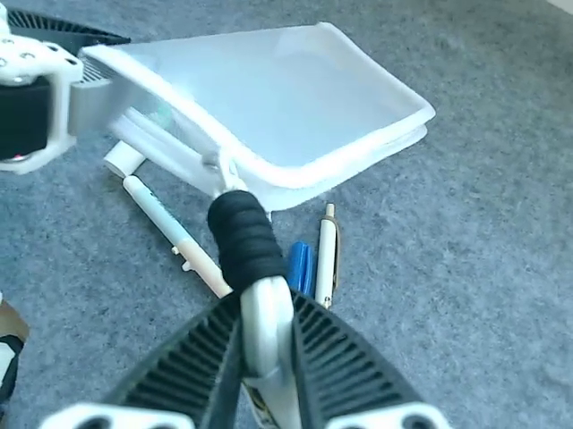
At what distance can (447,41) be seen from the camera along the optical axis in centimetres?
37.2

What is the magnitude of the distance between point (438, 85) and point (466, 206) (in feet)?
0.38

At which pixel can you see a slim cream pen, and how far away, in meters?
[329,253], 0.267 meters

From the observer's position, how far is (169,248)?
0.868ft

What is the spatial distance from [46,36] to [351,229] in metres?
0.20

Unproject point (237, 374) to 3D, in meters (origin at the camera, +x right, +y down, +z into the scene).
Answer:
(-0.016, 0.042, 0.106)

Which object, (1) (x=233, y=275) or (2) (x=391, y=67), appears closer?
(1) (x=233, y=275)

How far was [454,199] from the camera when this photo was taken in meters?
0.30

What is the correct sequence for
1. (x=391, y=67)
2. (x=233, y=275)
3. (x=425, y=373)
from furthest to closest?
(x=391, y=67), (x=425, y=373), (x=233, y=275)

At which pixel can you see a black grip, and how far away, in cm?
[243, 240], 11.2 cm

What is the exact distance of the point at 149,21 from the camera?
348 mm

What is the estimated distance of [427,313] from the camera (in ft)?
0.86

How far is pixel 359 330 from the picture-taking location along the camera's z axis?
10.01 inches

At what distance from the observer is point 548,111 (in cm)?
34.9

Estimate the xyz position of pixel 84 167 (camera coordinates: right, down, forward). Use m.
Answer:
(-0.149, -0.033, 0.284)

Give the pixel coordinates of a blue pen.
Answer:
(301, 267)

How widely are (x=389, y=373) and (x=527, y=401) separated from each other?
0.21 meters

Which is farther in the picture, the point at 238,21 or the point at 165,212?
the point at 238,21

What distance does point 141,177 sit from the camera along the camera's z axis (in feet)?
0.94
